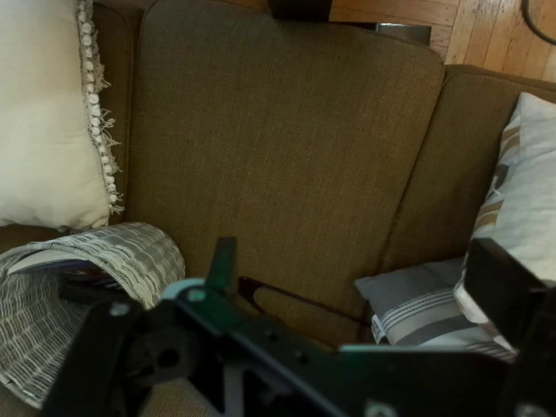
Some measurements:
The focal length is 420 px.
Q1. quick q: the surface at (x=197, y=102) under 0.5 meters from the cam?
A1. No.

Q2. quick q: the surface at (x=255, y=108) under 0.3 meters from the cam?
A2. No.

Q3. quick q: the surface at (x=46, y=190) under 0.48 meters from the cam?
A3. No.

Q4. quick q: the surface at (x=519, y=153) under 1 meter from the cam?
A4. Yes.

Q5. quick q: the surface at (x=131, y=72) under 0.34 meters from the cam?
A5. No.

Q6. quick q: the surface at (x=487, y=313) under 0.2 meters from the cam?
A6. Yes.

